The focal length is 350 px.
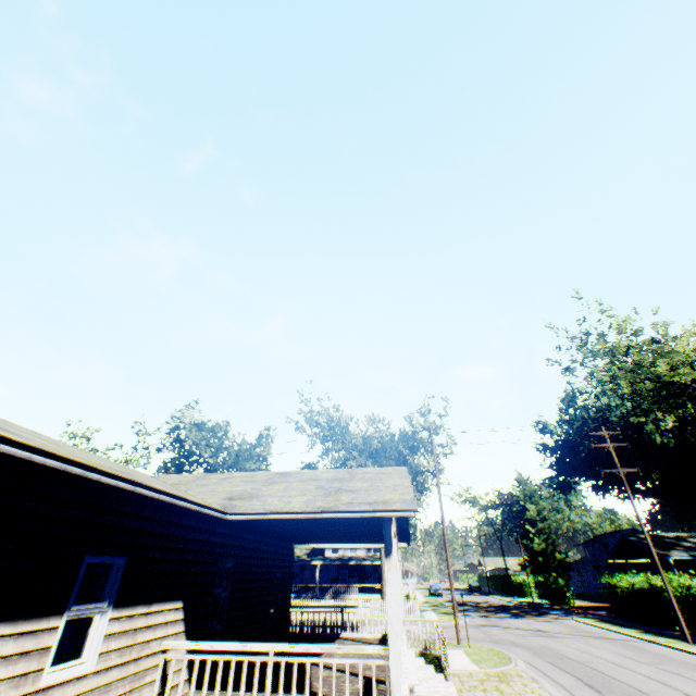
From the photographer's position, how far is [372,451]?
138 feet

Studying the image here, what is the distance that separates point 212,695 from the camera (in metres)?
7.79

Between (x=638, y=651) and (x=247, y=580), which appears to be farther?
(x=638, y=651)

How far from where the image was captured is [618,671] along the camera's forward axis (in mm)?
13664

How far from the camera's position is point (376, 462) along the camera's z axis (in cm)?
7331

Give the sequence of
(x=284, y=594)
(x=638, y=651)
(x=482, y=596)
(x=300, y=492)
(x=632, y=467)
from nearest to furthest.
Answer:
(x=300, y=492) < (x=284, y=594) < (x=638, y=651) < (x=482, y=596) < (x=632, y=467)

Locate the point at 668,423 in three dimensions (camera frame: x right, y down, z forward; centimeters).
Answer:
(4665, 1101, 5069)

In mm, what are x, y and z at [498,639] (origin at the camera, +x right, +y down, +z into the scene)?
(8643, 16755, 19969)

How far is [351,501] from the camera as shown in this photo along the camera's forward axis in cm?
845

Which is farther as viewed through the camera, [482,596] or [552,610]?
[482,596]

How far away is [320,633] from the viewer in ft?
49.4

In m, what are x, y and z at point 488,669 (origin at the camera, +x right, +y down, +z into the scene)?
(5.55, 12.66, 13.71)

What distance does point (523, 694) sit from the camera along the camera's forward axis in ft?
36.1

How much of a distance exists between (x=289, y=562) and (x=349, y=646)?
10.4 meters

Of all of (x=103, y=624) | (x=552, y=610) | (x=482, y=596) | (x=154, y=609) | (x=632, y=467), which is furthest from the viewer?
(x=632, y=467)

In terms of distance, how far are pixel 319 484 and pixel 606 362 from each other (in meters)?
42.3

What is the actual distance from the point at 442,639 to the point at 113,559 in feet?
44.4

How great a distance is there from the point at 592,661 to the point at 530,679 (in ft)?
16.8

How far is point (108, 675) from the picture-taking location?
604cm

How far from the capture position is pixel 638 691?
11414mm

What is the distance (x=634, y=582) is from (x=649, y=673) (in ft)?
52.6

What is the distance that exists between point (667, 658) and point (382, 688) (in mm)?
16796

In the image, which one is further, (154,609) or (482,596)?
(482,596)
